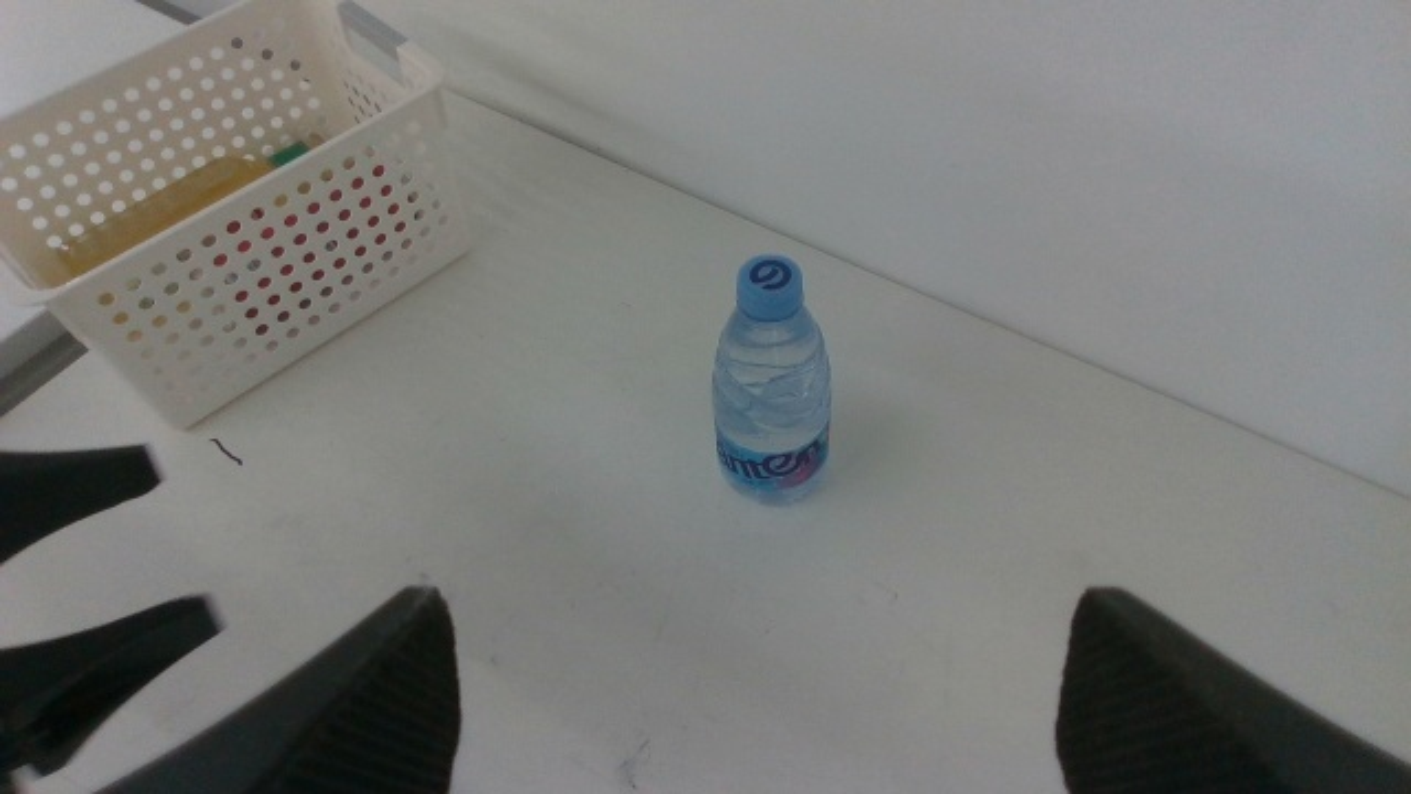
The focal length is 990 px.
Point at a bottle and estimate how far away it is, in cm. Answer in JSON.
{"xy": [770, 380], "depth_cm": 49.9}
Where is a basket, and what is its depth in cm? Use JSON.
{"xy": [243, 221], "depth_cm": 57.0}
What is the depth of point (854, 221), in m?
0.69
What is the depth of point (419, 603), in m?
0.11
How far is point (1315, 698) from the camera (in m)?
0.51
